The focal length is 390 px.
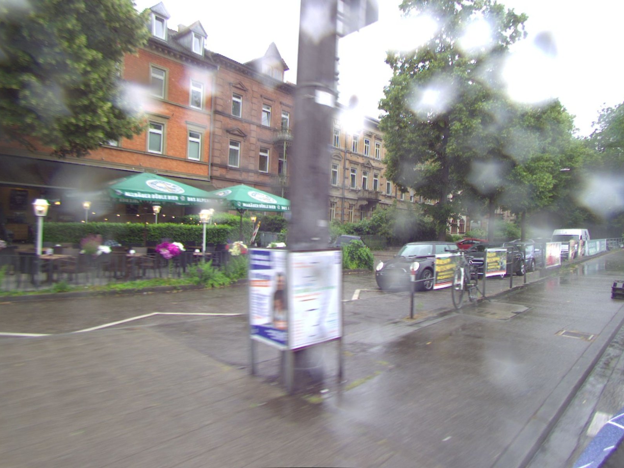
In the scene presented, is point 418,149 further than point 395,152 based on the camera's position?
No

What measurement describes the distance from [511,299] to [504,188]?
17.8 m

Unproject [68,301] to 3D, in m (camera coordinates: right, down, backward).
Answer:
(-5.71, 1.53, -9.05)

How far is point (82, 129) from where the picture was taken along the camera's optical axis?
12.1 metres

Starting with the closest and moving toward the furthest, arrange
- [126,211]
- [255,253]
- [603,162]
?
[255,253] < [126,211] < [603,162]

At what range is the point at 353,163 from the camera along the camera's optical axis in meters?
39.7

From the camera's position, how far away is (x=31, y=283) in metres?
9.73

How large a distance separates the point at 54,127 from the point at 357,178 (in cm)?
3160

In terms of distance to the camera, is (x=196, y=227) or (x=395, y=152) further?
(x=395, y=152)

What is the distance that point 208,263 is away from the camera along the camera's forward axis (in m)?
11.4

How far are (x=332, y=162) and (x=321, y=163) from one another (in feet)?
5.64

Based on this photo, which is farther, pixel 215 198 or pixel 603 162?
pixel 603 162

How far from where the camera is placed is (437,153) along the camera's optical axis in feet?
87.8

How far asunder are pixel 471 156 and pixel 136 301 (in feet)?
64.6

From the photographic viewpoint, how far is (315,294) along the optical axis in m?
10.2

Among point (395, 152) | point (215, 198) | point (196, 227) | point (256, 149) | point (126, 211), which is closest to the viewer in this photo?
point (215, 198)

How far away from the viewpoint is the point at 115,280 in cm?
1078

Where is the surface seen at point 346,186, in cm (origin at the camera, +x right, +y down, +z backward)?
(344, -460, -3909)

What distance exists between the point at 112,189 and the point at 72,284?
275cm

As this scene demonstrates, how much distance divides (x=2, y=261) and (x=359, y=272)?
12.6m

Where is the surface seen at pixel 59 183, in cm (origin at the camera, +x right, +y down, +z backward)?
(-1208, -231, -1836)

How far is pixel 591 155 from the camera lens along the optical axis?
40.4 meters

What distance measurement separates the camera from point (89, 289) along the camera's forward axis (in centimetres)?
952
